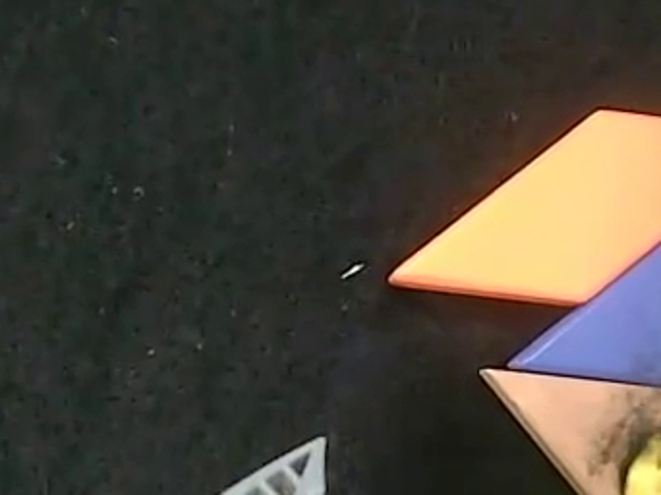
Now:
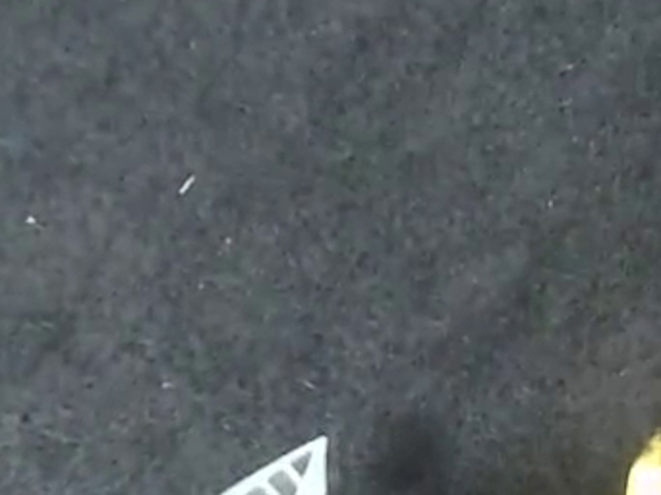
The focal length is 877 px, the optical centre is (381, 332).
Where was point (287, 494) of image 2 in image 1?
on the gripper
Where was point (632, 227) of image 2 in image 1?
[64, 368]
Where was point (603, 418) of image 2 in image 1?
out of view
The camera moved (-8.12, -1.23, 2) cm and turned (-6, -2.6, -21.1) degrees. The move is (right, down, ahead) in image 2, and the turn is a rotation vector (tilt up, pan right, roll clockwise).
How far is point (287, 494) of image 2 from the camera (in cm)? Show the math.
Same point in image 1: it moves with the camera, so can't triangulate
Estimated depth ≈ 11.6 cm
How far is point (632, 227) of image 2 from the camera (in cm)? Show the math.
Same point in image 1: (64, 368)
Lens distortion: small
Without the rotation = (64, 368) rotated by (6, 2.6, 21.1) degrees = (130, 170)
Disparity in x = 130 - 632 = -502 px
Pixels from centre = 130 - 381 = -251 px
Depth = (focal length · move right - pixels from centre · move ahead) / disparity = (877 · (-8.12) - (-251) · 2) / (-502) = (-7121.24 - (-502)) / (-502) = -6619.24 / (-502) = 13.2 cm
